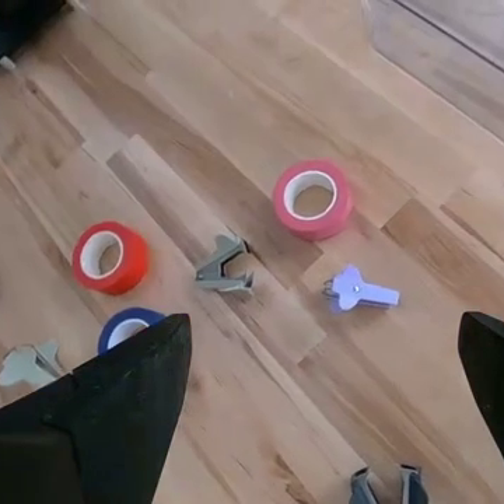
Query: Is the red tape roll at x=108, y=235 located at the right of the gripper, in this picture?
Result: No
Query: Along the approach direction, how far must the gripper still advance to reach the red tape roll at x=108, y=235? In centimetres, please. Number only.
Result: 29.0
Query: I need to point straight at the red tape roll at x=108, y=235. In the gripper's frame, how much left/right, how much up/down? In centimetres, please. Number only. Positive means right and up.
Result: (-17.4, -7.3)
